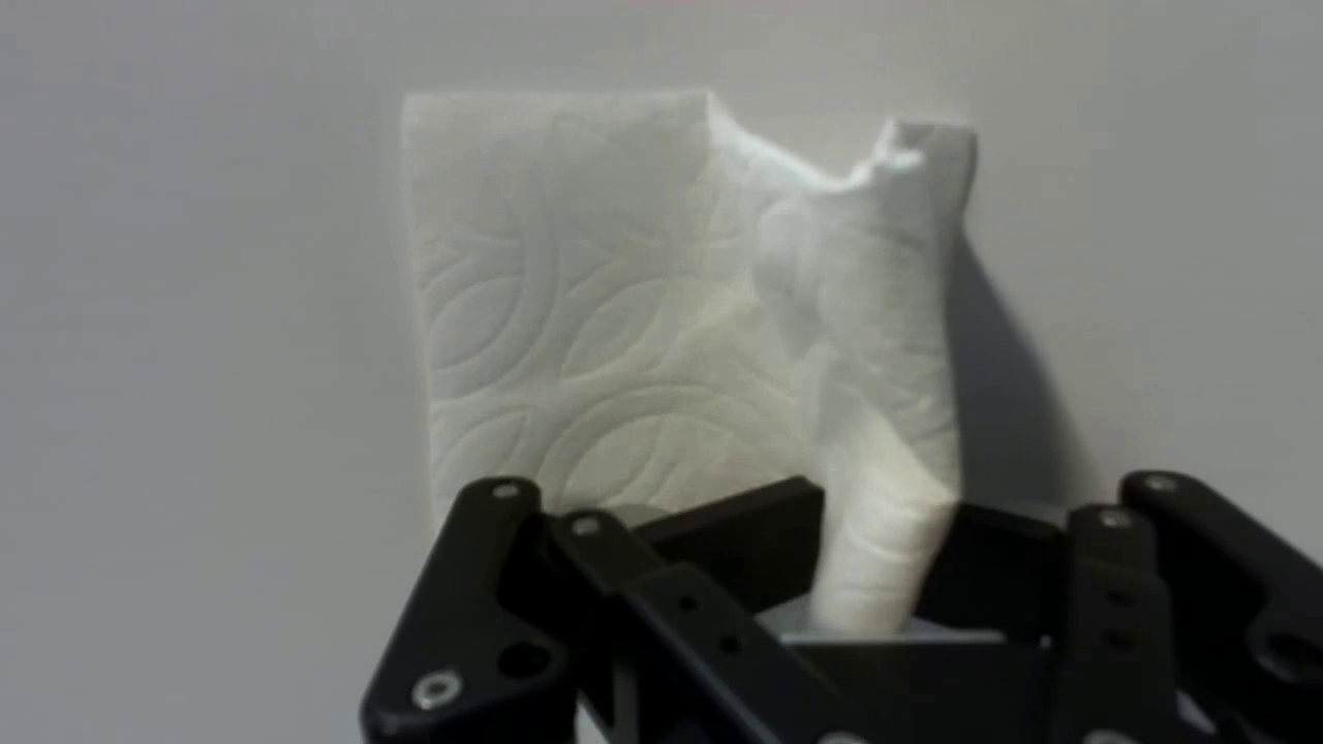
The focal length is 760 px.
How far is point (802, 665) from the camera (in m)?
0.081
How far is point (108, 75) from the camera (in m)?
0.134
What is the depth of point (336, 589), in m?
0.159
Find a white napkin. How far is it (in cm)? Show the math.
Pixel: (600, 300)
Opposite edges: (419, 346), (951, 372)
Apparent size = √((951 - 419)² + (372 - 346)²) = 533 px
Physical size ≈ 9.9 cm
Distance from the camera = focal length × physical size / apparent size = 760 × 9.9 / 533 = 14.1 cm
